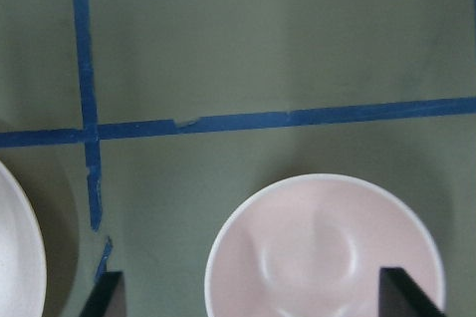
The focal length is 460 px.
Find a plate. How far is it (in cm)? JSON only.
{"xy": [298, 255], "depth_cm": 28.7}
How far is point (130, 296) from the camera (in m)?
0.297
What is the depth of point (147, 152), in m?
0.291
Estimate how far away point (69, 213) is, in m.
0.297
